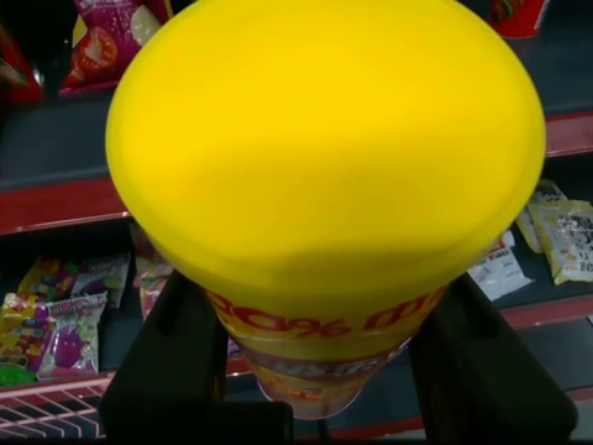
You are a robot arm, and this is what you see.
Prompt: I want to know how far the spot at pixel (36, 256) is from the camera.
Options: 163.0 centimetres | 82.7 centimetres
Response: 82.7 centimetres

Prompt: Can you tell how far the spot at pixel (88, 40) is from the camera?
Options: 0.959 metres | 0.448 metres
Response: 0.448 metres

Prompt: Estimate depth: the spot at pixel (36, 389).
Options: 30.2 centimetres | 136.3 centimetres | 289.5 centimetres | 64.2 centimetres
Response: 64.2 centimetres

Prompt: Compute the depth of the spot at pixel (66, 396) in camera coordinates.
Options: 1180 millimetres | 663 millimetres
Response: 663 millimetres

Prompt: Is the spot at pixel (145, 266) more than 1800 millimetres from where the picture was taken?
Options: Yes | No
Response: No

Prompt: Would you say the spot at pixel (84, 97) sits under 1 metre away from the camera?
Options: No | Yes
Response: Yes

